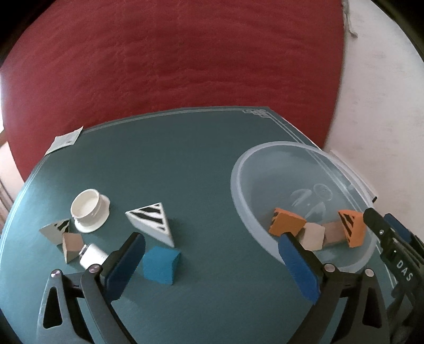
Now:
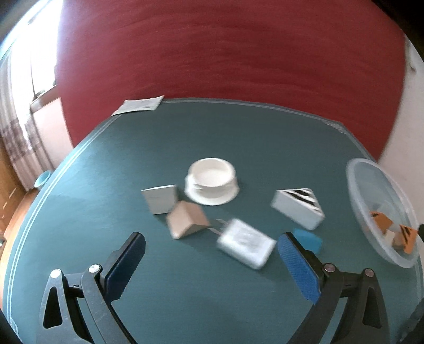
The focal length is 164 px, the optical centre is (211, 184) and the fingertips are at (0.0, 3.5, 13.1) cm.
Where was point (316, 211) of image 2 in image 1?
[160, 228]
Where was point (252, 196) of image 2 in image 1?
[122, 218]
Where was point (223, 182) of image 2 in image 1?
[90, 212]
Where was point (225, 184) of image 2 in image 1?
[91, 212]
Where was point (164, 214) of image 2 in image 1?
[61, 244]
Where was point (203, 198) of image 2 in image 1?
[82, 227]
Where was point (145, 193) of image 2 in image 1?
[42, 230]
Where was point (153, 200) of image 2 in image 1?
[48, 235]
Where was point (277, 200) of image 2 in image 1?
[131, 221]
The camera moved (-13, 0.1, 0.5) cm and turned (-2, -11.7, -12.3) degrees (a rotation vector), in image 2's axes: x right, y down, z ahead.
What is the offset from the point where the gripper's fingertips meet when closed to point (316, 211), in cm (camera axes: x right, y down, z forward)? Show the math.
Same point in image 1: (160, 228)
Lens distortion: too large to triangulate
Estimated depth ≈ 14.0 cm
Right of the camera ≈ 10.7 cm
Down from the camera ≈ 2.7 cm
From the fingertips = (right, down, depth) - fingertips = (10.7, 2.7, 14.0) - (0.0, 3.5, 13.1) = (10.7, -0.8, 0.9) cm
Between the fingers? no
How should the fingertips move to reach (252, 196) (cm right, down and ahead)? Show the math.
Same point in image 1: (122, 218)
Lens distortion: too large to triangulate
Estimated depth ≈ 19.4 cm
Right of the camera ≈ 5.0 cm
Down from the camera ≈ 1.4 cm
From the fingertips = (right, down, depth) - fingertips = (5.0, 1.4, 19.4) - (0.0, 3.5, 13.1) = (5.0, -2.1, 6.3) cm
Between the fingers? no
